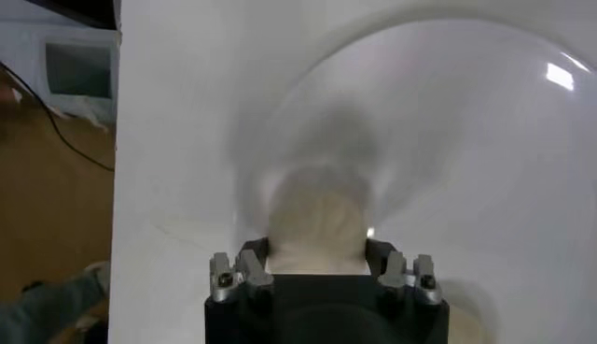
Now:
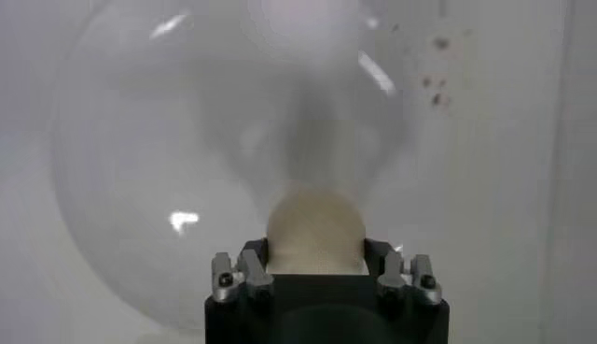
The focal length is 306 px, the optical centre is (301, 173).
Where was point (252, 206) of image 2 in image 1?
hidden
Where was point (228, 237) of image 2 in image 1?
hidden
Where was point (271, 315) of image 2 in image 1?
on the gripper
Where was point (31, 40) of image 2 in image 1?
[221, 115]
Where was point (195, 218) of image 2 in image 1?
hidden
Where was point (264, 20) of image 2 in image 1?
[453, 87]
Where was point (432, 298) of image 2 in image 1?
on the gripper
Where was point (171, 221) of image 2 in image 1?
hidden
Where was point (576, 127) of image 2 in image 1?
out of view
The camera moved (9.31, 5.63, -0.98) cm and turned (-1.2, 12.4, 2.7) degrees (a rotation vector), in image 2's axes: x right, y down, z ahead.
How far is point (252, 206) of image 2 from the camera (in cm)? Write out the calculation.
In image 1: hidden, so can't triangulate
Depth by eye: about 28.0 cm
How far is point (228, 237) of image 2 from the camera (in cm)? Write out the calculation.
In image 1: hidden, so can't triangulate
Depth by eye: about 27.8 cm
